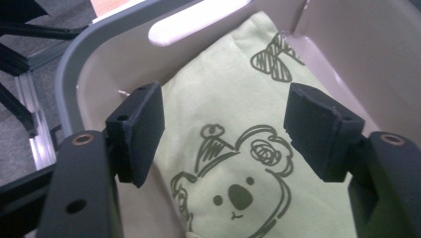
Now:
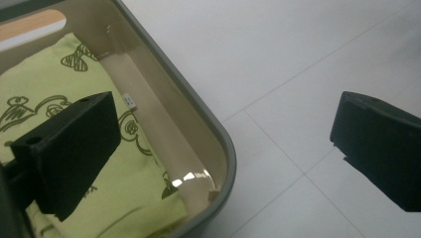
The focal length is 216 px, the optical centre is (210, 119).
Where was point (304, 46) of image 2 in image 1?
out of view
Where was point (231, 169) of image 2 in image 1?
out of view
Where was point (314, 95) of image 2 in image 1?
out of view
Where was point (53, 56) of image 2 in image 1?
[238, 52]
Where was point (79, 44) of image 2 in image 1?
[276, 33]
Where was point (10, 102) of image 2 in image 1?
[204, 133]
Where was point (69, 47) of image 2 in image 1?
[259, 37]
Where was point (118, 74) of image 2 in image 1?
hidden
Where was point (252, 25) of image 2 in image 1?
out of view
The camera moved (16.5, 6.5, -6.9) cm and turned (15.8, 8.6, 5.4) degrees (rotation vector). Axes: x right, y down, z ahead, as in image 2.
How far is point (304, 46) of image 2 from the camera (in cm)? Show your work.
Same point in image 1: out of view, so can't triangulate
Estimated depth ≈ 29.9 cm
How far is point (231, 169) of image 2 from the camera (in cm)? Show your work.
Same point in image 1: out of view, so can't triangulate
Estimated depth ≈ 11.9 cm
